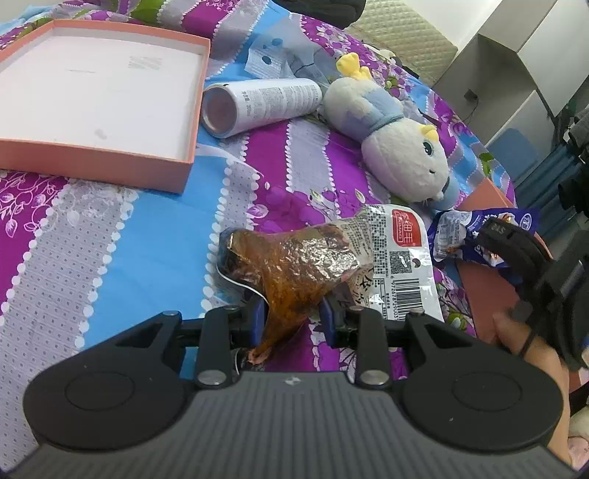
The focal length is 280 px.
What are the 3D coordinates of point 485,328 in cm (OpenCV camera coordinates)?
(24.4, 12.4, 27.2)

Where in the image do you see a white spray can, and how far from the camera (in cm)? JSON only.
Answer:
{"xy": [265, 105], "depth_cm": 27.8}

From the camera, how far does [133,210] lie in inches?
6.66

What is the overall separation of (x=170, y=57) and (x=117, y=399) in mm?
437

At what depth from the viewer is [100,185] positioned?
0.541 feet

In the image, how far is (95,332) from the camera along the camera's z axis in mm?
110

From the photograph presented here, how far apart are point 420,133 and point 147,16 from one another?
1.656ft

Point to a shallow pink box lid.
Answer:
(184, 147)

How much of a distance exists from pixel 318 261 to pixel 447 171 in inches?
12.28

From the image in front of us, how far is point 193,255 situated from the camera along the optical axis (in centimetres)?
17.5

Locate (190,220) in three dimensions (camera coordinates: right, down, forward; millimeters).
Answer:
(-75, -8, 191)

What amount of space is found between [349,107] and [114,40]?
40.6cm

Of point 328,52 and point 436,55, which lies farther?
point 436,55

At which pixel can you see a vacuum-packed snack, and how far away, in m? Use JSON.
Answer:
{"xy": [295, 261], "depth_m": 0.146}

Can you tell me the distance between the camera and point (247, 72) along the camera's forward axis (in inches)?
15.07

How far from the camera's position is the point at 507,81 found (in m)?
1.405

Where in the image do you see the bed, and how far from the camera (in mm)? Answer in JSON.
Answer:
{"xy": [110, 235], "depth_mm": 149}

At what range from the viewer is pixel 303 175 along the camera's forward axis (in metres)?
0.300

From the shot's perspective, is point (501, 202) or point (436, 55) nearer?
point (501, 202)

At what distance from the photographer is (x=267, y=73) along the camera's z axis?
400 millimetres

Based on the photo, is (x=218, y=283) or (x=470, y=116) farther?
(x=470, y=116)
